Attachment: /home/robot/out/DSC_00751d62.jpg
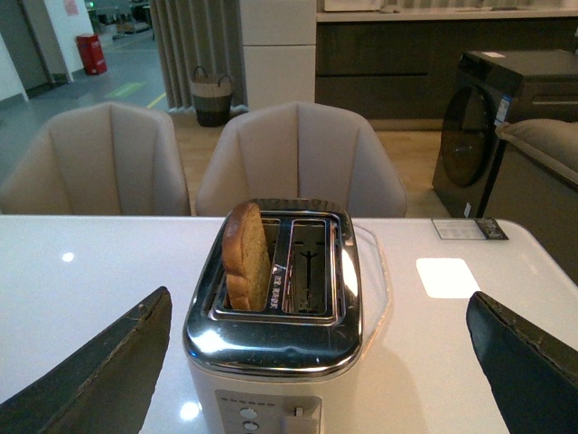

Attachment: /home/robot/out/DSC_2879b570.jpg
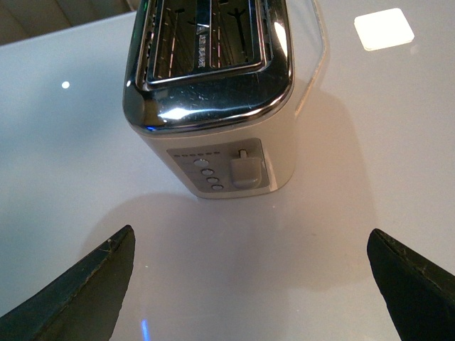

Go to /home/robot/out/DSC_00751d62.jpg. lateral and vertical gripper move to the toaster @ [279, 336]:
Left: 1.6 centimetres, down: 14.7 centimetres.
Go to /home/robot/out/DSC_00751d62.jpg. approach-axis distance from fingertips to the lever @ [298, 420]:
8.6 centimetres.
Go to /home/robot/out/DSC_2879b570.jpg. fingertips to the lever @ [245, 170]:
15.6 centimetres.
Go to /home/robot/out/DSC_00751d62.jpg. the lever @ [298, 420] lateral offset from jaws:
Left: 0.1 centimetres.
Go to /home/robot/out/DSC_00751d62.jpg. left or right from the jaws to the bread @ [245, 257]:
Left.
